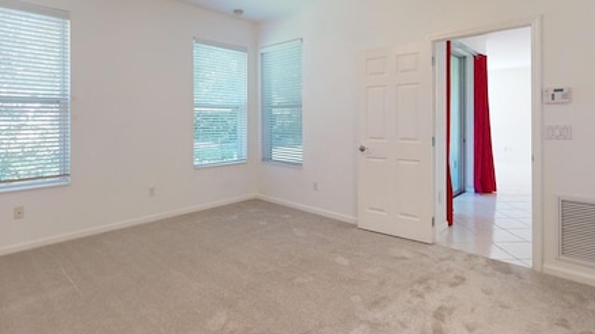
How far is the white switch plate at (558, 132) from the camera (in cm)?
279.1
